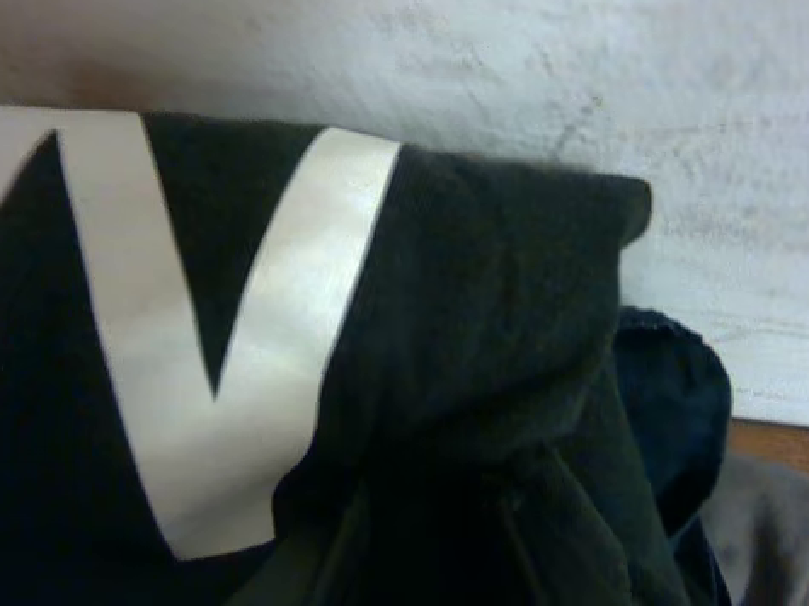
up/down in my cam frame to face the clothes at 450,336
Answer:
Up.
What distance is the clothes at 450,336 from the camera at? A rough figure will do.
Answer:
9 centimetres.
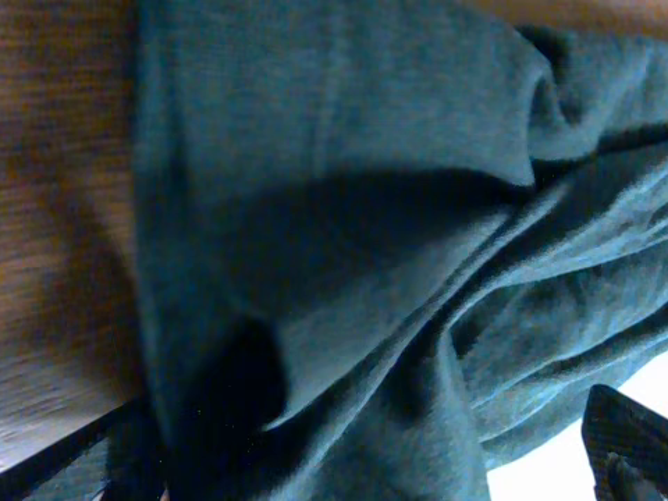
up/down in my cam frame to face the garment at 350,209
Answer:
Up.
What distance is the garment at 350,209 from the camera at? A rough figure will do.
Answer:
8 centimetres.
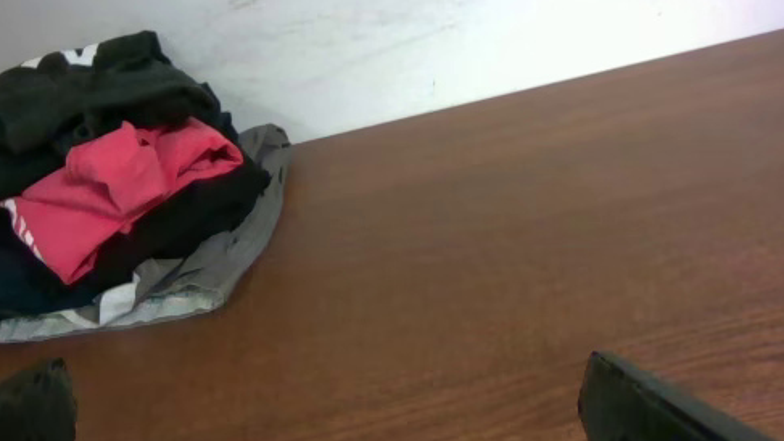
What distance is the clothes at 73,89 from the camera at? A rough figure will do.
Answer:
38 centimetres.
